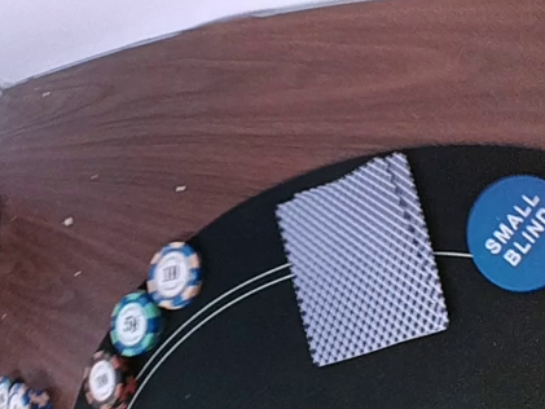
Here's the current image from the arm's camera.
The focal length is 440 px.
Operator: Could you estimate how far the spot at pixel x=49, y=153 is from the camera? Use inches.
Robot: The depth is 16.4 in.
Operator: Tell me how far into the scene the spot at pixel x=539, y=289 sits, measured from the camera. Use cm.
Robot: Maybe 15.5 cm.
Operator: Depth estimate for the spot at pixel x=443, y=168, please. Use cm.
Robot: Approximately 19.4 cm.
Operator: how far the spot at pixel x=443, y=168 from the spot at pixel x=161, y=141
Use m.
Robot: It comes to 0.204 m.
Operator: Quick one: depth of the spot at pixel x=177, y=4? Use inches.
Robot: 12.7 in from the camera.
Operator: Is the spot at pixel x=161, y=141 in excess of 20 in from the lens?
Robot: No.
